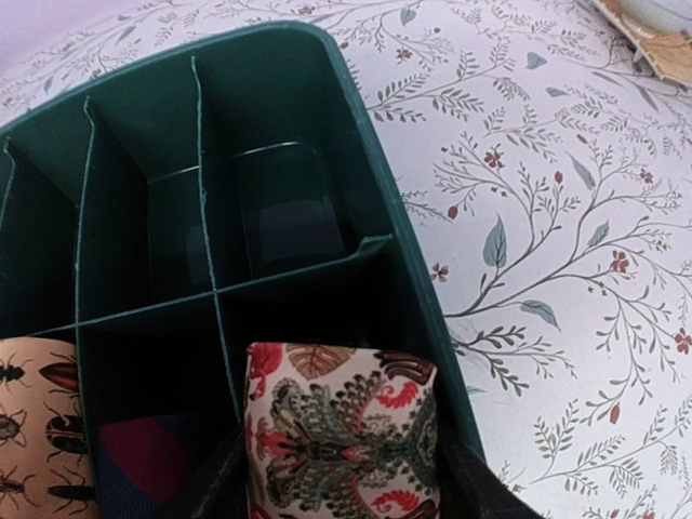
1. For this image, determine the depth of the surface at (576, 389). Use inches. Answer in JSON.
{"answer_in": 6.4}
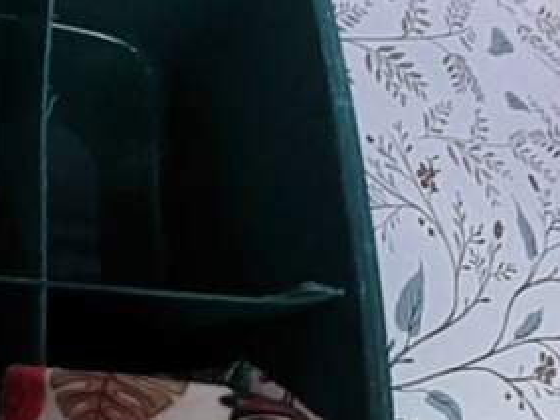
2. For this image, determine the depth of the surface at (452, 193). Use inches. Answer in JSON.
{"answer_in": 11.7}
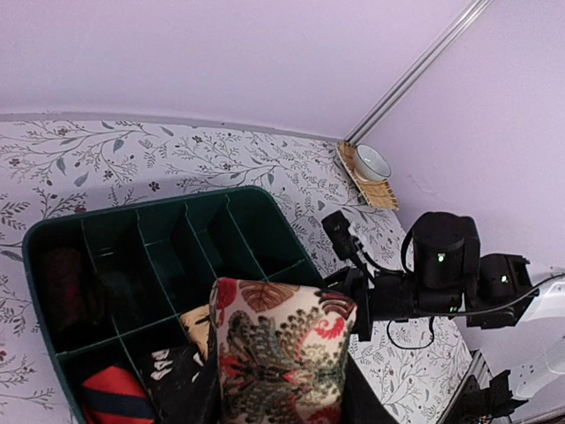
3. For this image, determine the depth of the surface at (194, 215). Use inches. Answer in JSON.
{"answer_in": 14.2}
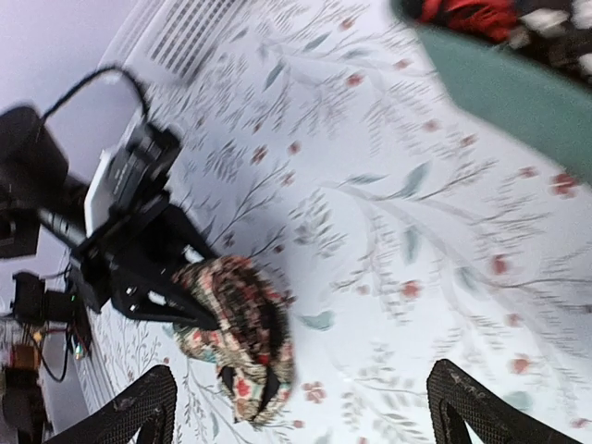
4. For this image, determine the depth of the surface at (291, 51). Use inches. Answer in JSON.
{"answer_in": 11.3}
